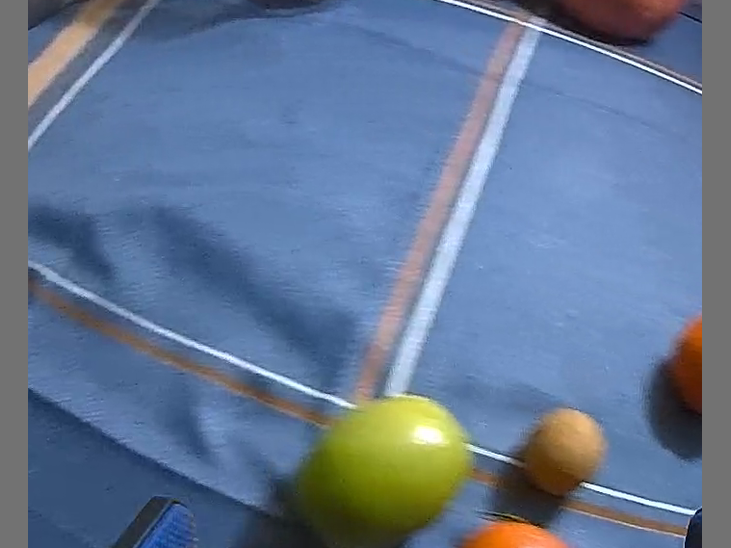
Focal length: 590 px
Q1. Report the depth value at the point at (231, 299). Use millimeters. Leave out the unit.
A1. 208

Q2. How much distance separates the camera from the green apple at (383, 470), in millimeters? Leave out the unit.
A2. 148

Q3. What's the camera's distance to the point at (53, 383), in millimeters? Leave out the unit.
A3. 190

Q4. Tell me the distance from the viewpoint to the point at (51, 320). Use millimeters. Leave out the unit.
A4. 202

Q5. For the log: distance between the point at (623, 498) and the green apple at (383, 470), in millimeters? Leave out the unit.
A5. 89

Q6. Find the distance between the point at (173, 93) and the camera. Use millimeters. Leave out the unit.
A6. 260

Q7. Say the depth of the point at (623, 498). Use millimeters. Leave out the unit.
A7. 174

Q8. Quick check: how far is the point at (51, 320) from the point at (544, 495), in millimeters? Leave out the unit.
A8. 187

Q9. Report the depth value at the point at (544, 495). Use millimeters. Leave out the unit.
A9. 175

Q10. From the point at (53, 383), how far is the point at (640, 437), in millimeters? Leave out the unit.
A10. 210

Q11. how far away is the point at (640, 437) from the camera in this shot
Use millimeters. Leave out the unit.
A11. 185

